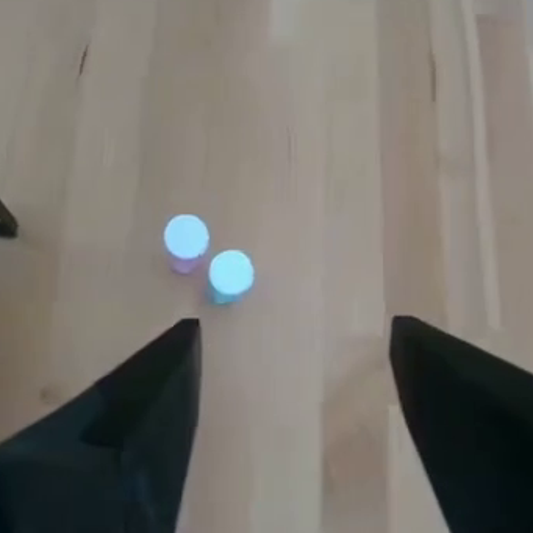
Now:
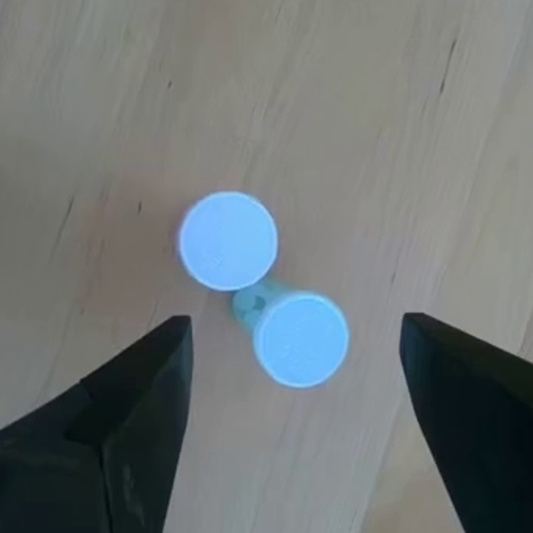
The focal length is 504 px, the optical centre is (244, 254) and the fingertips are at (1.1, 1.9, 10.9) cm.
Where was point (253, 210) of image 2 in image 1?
[195, 221]
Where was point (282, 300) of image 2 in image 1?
[214, 259]
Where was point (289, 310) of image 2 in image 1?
[219, 259]
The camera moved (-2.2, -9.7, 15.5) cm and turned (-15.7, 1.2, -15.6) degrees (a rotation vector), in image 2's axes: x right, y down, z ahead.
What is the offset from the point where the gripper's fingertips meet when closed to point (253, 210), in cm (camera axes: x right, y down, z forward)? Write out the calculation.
In image 1: (195, 221)
Lens distortion: small
Corrected for the turn = (195, 221) rotated by (15.7, -1.2, 15.6) degrees = (212, 63)
Shift in y = 63 - 210 = -147 px
Pixels from centre = 63 - 254 = -191 px
Depth = (focal length * move down - pixels from centre * move ahead) / shift = (504 * (-9.7) - (-191) * 15.5) / (-147) = (-4888.8 - (-2960.5)) / (-147) = -1928.3 / (-147) = 13.1 cm
Right of the camera = (x - centre x) * depth / focal length = (253 - 244) * 13.1 / 504 = 0.2 cm
Down from the camera = (y - centre y) * depth / focal length = (210 - 254) * 13.1 / 504 = -1.1 cm
Offset = (right, down, depth) - fingertips = (0.2, -1.1, 13.1) - (1.1, 1.9, 10.9) = (-0.9, -3.0, 2.2) cm
Between the fingers? no
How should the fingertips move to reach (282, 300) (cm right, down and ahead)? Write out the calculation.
In image 1: (214, 259)
Lens distortion: small
Corrected for the turn = (214, 259) rotated by (15.7, -1.2, 15.6) degrees = (221, 109)
Shift in y = 109 - 300 = -191 px
Pixels from centre = 109 - 254 = -145 px
Depth = (focal length * move down - pixels from centre * move ahead) / shift = (504 * (-9.7) - (-145) * 15.5) / (-191) = (-4888.8 - (-2247.5)) / (-191) = -2641.3 / (-191) = 13.8 cm
Right of the camera = (x - centre x) * depth / focal length = (282 - 244) * 13.8 / 504 = 1.0 cm
Down from the camera = (y - centre y) * depth / focal length = (300 - 254) * 13.8 / 504 = 1.3 cm
Offset = (right, down, depth) - fingertips = (1.0, 1.3, 13.8) - (1.1, 1.9, 10.9) = (-0.1, -0.6, 2.9) cm
Between the fingers? no
